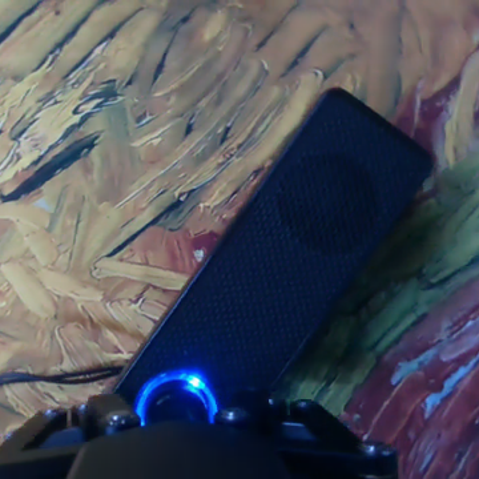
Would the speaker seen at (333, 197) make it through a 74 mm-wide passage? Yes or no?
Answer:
yes
